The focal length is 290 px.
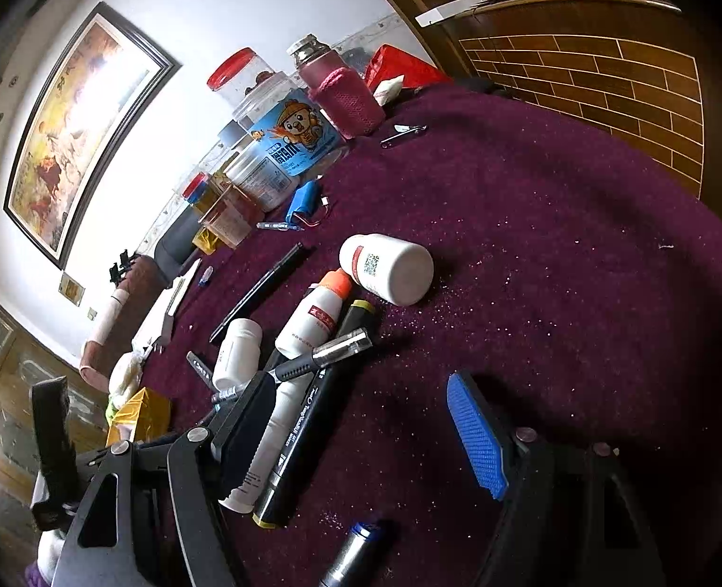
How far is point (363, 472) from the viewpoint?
0.379 ft

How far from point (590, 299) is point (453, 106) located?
255 millimetres

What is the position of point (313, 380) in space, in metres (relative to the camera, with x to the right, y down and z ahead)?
(-0.025, 0.047, 0.149)

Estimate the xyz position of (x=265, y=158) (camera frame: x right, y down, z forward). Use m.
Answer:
(-0.140, -0.202, 0.382)

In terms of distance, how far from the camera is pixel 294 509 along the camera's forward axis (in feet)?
0.39

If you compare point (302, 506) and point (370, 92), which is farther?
point (370, 92)

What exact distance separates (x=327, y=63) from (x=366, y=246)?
1.058 feet

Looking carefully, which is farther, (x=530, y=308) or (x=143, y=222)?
(x=143, y=222)

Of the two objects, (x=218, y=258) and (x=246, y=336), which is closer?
(x=246, y=336)

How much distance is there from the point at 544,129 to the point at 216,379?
0.30 meters

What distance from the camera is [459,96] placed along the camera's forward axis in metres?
0.26

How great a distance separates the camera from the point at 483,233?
156 millimetres

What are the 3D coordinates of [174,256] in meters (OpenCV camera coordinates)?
(-1.112, -0.228, 1.469)

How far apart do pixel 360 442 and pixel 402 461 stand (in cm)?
2.5

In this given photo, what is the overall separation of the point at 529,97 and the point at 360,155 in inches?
31.88

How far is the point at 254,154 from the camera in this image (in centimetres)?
37.4

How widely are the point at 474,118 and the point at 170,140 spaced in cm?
177.2

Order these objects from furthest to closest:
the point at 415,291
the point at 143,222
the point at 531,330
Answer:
1. the point at 143,222
2. the point at 415,291
3. the point at 531,330

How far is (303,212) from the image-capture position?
31.3 centimetres

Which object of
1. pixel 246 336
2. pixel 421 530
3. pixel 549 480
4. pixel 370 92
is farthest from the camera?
pixel 370 92

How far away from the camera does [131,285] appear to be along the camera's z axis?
1373 mm

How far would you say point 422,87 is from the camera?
339 mm

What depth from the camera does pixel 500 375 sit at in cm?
10.7
